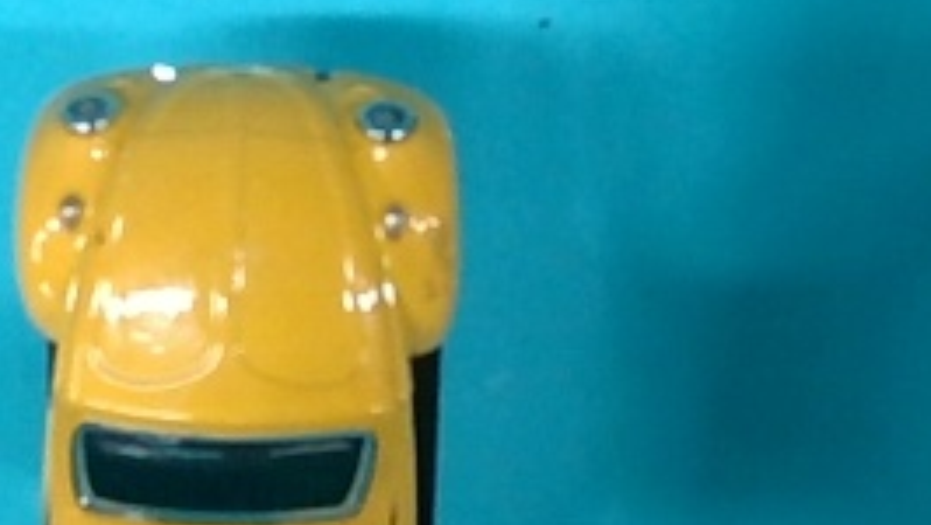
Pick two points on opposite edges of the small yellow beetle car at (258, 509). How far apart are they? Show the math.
Real span: about 3.9 cm
Endpoints: (47, 509), (425, 509)
Apparent span = 425 - 47 = 378 px
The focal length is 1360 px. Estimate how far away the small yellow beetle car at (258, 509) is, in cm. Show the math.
Distance = focal length * real span / apparent span = 1360 * 3.9 / 378 = 14.0 cm
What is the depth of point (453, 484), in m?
0.220
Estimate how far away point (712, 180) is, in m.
0.203
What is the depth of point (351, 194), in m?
0.140
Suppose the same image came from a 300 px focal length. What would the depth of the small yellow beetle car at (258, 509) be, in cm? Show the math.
Distance = focal length * real span / apparent span = 300 * 3.9 / 378 = 3.1 cm
